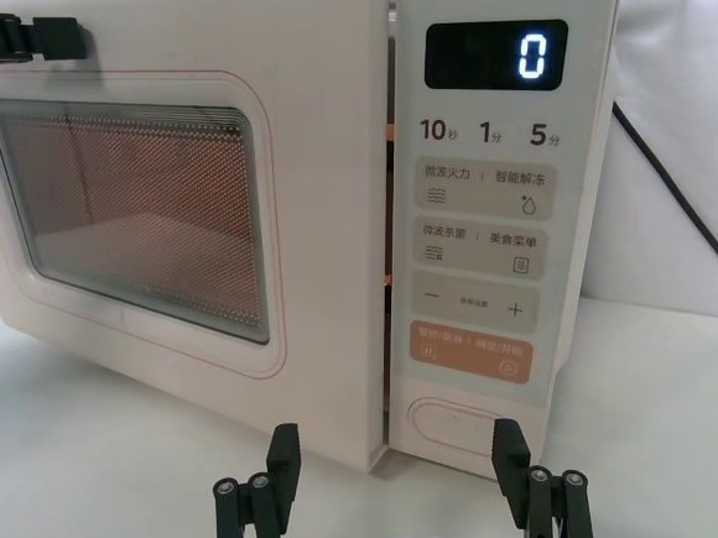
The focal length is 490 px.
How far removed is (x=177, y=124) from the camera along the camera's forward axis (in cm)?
23.4

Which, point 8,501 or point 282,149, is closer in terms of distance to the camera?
point 282,149

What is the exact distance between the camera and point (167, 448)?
298 mm

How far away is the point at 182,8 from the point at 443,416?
0.731 ft

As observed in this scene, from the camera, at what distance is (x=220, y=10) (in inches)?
7.77

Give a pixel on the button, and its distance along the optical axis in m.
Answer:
[459, 424], 0.246 m

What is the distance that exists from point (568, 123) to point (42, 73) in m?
0.258

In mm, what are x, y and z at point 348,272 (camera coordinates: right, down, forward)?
(-5, 2, 216)

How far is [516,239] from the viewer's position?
200 millimetres

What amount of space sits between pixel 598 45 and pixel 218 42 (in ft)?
0.481

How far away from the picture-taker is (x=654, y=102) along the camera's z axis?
0.400 m

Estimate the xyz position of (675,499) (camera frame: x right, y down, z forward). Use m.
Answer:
(0.171, 0.124, 0.254)

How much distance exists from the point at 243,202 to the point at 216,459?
0.520ft

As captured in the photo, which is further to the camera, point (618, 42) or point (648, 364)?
point (618, 42)

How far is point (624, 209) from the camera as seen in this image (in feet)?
1.456

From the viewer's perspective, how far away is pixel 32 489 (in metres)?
0.272

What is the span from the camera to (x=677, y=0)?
0.366 metres

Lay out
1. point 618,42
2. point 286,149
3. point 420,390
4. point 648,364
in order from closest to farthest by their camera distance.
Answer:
point 286,149
point 420,390
point 648,364
point 618,42
